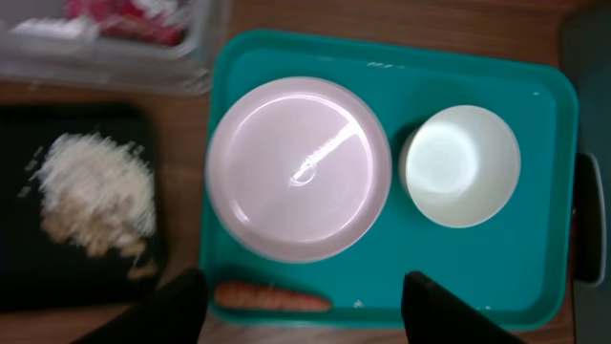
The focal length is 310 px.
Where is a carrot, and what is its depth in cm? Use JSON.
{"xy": [239, 295], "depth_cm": 30.6}
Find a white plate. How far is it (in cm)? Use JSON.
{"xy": [298, 161], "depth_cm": 33.3}
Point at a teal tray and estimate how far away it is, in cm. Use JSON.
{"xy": [497, 261], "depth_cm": 36.4}
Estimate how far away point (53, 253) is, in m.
0.310
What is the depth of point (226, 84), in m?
0.324
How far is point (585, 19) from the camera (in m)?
0.348
